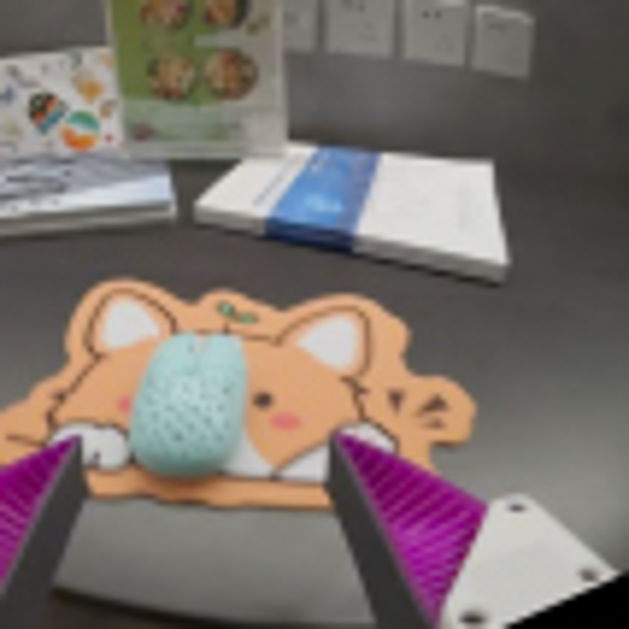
does point (408, 196) sit further than 28cm away from the lens
Return a boolean.
true
camera to point (155, 91) distance pls
Report lengths in centimeters. A rough figure will do. Digits only.
56
Compute the norm of the vector from point (473, 408) to point (408, 196). Report lengths in centimeters. A rough figure will do. Digits only.
28
what is distance of point (302, 614) to the camera
Report lengths in centimeters. A rough figure will do. Digits only.
20
Depth to point (49, 332), please. Report lengths in centimeters. A rough figure will do. Digits only.
33
Find which of point (608, 196) and point (473, 408) lies farther from the camera.
point (608, 196)
How much is the distance from point (302, 614) to point (155, 91)? Report lengths in centimeters. A rough figure will do. Digits only.
58
